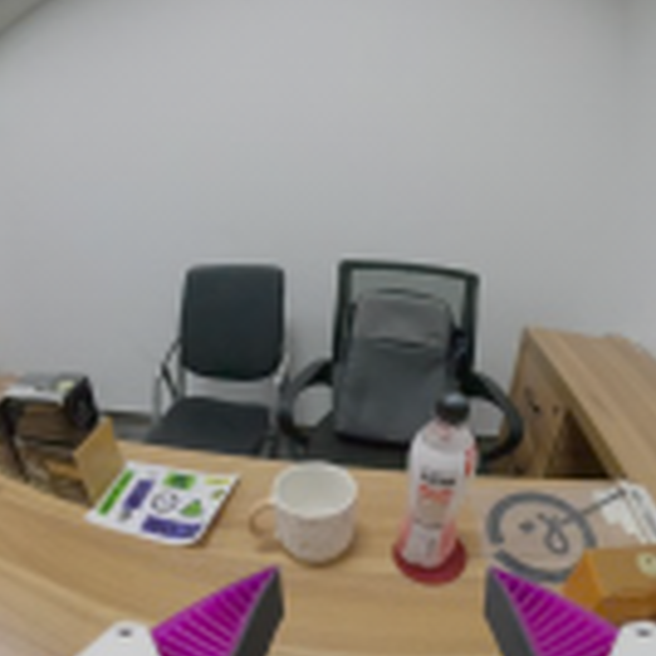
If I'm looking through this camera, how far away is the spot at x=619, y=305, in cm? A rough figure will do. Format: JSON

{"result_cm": 137}

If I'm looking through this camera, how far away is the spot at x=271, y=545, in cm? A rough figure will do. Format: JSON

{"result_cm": 46}

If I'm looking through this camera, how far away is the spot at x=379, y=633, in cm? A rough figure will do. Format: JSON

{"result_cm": 34}

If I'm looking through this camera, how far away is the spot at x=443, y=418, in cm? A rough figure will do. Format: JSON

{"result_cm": 37}

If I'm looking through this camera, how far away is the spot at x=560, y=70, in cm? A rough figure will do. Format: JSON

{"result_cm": 125}

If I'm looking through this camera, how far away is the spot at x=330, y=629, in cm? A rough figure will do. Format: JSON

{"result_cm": 35}

